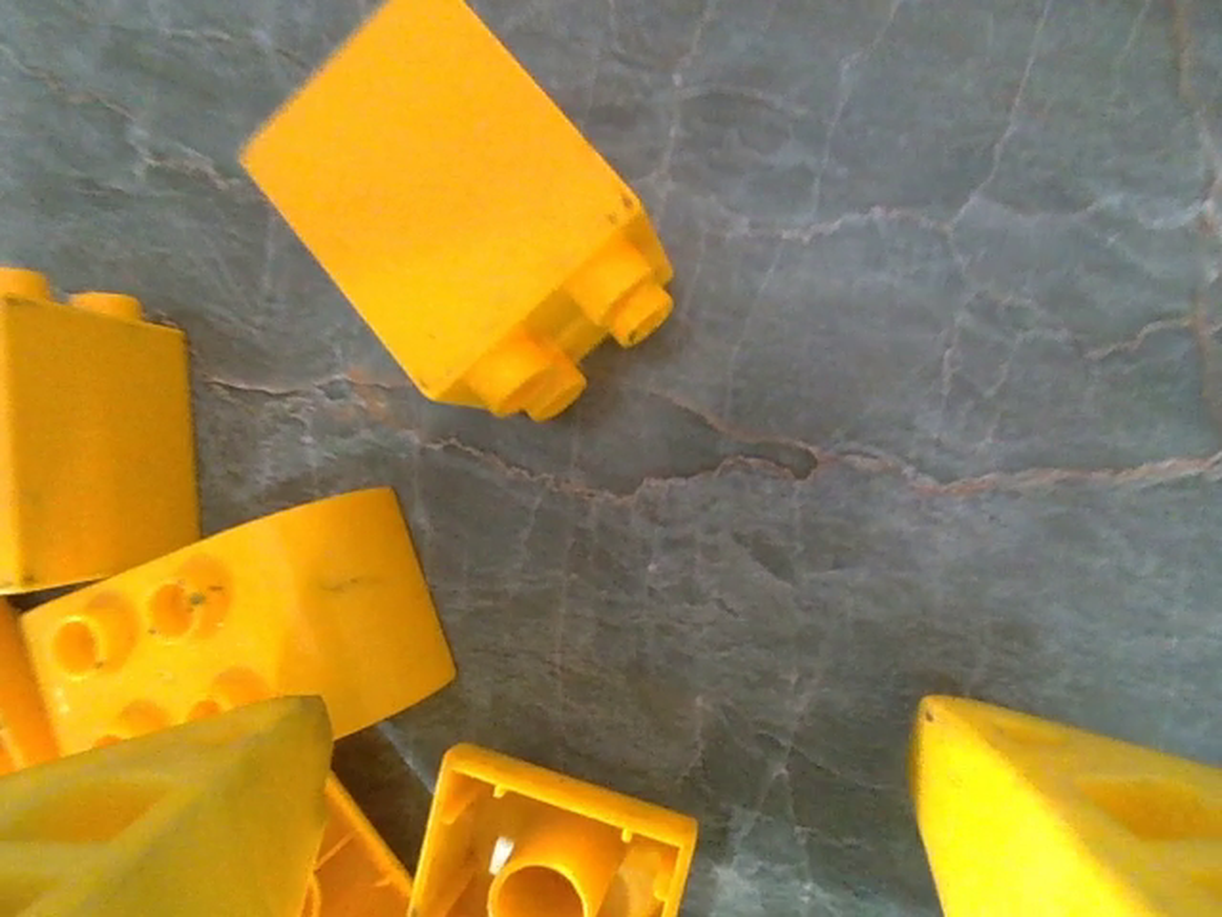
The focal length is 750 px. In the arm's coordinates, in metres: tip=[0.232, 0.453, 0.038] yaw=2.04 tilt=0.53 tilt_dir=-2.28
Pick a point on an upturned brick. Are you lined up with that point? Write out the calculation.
Upturned brick: pixel (554, 841)
Where the gripper would land: (645, 695)
Gap right in the image ≈ -0.011 m
Gap up in the image ≈ -0.018 m
Image right, in the arm's axes = (cos(yaw), sin(yaw)) = (cos(2.04), sin(2.04)) = (-0.452, 0.892)
Image up, in the arm's axes = (-sin(yaw), cos(yaw)) = (-0.892, -0.452)
Move = gap right × image right + gap up × image up = -0.011 × (-0.452, 0.892) + (-0.018) × (-0.892, -0.452) = (0.021, -0.002) m
Target = tip + move = (0.232, 0.453) + (0.021, -0.002) = (0.253, 0.451) m
Distance to move = √(0.021² + (-0.002)²) = 0.021 m
Lined up (within 0.02 m)? 0.021 ≥ 0.02, so no
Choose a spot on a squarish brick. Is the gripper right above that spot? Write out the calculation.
Squarish brick: pixel (86, 449)
Where the gripper would land: (645, 695)
Gap right in the image ≈ -0.074 m
Gap up in the image ≈ 0.036 m
Image right, in the arm's axes = (cos(yaw), sin(yaw)) = (cos(2.04), sin(2.04)) = (-0.452, 0.892)
Image up, in the arm's axes = (-sin(yaw), cos(yaw)) = (-0.892, -0.452)
Move = gap right × image right + gap up × image up = -0.074 × (-0.452, 0.892) + 0.036 × (-0.892, -0.452) = (0.001, -0.082) m
Target = tip + move = (0.232, 0.453) + (0.001, -0.082) = (0.233, 0.371) m
Distance to move = √(0.001² + (-0.082)²) = 0.082 m
Lined up (within 0.02 m)? 0.082 ≥ 0.02, so no
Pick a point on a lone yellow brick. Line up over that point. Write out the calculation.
Lone yellow brick: pixel (449, 211)
Where the gripper would land: (645, 695)
Gap right in the image ≈ -0.016 m
Gap up in the image ≈ 0.062 m
Image right, in the arm's axes = (cos(yaw), sin(yaw)) = (cos(2.04), sin(2.04)) = (-0.452, 0.892)
Image up, in the arm's axes = (-sin(yaw), cos(yaw)) = (-0.892, -0.452)
Move = gap right × image right + gap up × image up = -0.016 × (-0.452, 0.892) + 0.062 × (-0.892, -0.452) = (-0.048, -0.042) m
Target = tip + move = (0.232, 0.453) + (-0.048, -0.042) = (0.184, 0.411) m
Distance to move = √((-0.048)² + (-0.042)²) = 0.064 m
Already lined up (within 0.02 m)? 0.064 ≥ 0.02, so no
